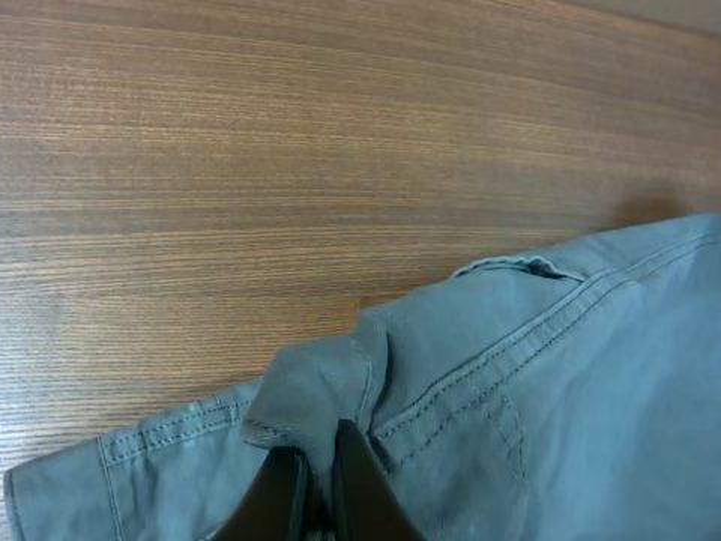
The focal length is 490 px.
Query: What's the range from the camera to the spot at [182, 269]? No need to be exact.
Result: 10 inches
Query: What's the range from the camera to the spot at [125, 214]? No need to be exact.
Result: 10 inches
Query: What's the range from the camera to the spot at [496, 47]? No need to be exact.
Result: 16 inches
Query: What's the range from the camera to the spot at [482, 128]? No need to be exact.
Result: 15 inches
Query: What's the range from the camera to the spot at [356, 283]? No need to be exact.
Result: 12 inches
